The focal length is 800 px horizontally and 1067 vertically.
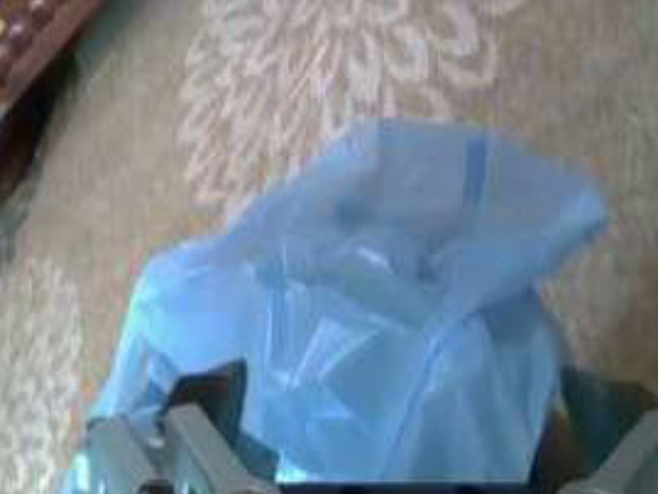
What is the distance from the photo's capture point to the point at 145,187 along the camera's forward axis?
2.880ft

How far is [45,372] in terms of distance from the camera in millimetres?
881

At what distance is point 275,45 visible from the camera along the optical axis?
2.655 ft

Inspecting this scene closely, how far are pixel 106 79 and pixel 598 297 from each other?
0.709 meters

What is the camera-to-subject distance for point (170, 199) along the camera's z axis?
0.844 m

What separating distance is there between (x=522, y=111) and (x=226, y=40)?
1.301 feet

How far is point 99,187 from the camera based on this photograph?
0.943 meters

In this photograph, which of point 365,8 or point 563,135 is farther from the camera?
point 365,8

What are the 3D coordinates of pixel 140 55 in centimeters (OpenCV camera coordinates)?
(-23.4, -18.0, 98.5)

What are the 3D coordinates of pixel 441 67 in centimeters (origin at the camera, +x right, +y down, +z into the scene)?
(9.4, -11.2, 65.3)

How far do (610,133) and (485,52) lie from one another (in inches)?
5.03

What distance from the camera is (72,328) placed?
0.876 metres

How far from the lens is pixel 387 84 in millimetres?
689

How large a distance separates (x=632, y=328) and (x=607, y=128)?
0.111m

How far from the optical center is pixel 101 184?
938 millimetres

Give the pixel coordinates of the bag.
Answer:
[346,287]
